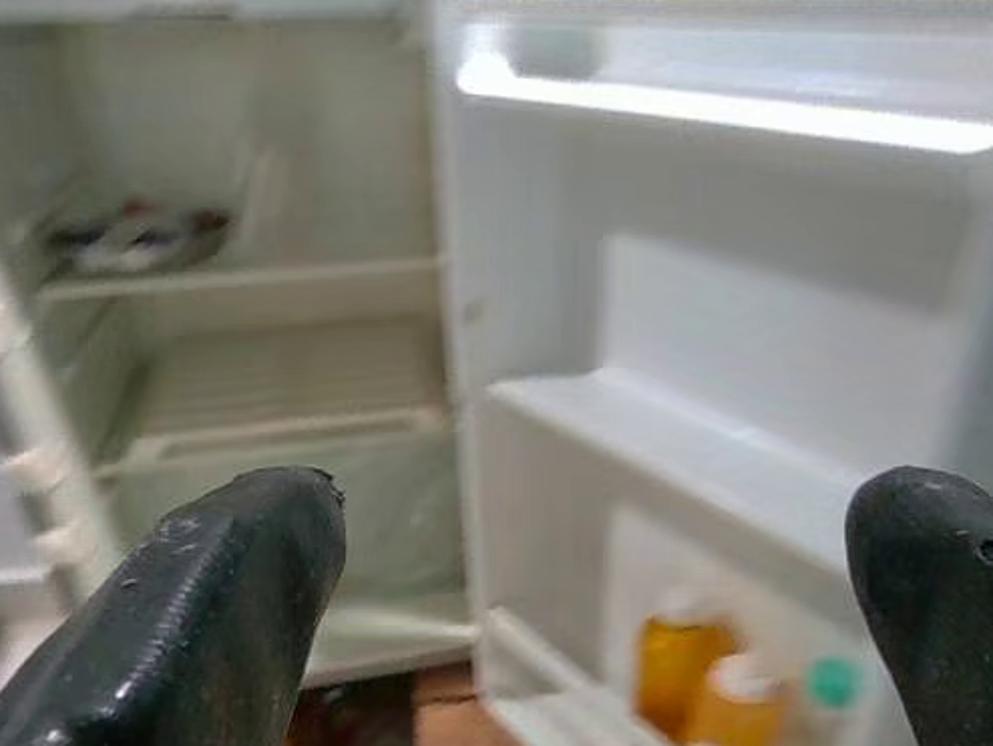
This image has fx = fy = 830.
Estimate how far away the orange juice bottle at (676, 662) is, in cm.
59.4
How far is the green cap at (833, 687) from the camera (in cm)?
49.8
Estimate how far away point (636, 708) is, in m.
0.628
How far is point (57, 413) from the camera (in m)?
0.726
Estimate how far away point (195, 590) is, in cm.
6.7
